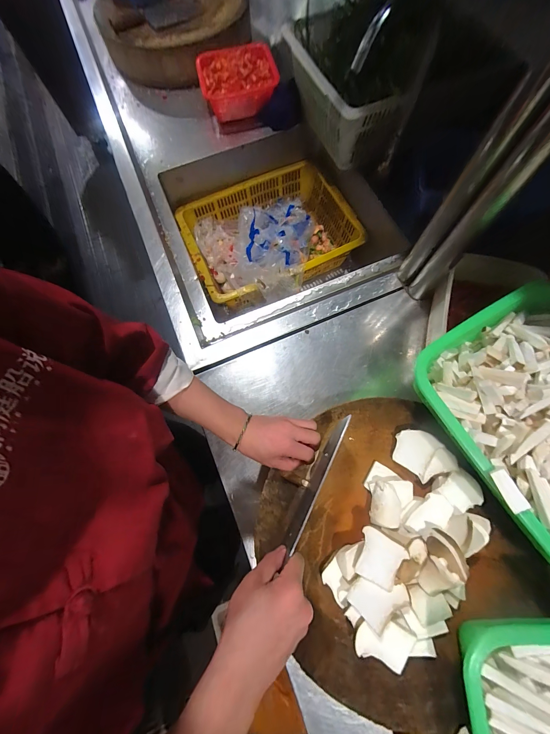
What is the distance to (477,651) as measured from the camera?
1.006 feet

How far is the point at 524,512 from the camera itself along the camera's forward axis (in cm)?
32.4

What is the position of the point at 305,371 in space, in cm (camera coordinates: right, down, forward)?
(6.4, 0.9, 56.4)

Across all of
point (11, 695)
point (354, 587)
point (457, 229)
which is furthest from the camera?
point (457, 229)

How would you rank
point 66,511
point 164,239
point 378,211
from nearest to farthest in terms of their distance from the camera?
point 66,511 < point 164,239 < point 378,211

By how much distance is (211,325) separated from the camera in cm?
62.8

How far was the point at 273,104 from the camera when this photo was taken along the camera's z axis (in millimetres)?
725

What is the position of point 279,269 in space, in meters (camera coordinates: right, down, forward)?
(0.014, -0.267, 0.754)

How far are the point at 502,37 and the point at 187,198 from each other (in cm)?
82.5

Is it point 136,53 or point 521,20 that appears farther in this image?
point 136,53

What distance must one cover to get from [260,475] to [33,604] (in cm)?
36.5

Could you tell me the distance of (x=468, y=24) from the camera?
1.684ft

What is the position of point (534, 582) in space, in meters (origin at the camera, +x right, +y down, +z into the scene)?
(0.385, 0.321, 0.408)

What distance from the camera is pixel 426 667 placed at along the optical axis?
0.372 meters

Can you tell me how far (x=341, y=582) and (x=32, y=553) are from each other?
388 millimetres

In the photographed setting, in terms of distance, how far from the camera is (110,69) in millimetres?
1032

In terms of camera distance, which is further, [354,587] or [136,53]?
[136,53]

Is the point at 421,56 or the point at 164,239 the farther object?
the point at 164,239

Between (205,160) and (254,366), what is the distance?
725mm

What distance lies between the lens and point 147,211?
0.745m

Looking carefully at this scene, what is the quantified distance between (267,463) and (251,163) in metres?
0.931

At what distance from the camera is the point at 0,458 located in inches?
6.80

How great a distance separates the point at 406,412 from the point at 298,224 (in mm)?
691
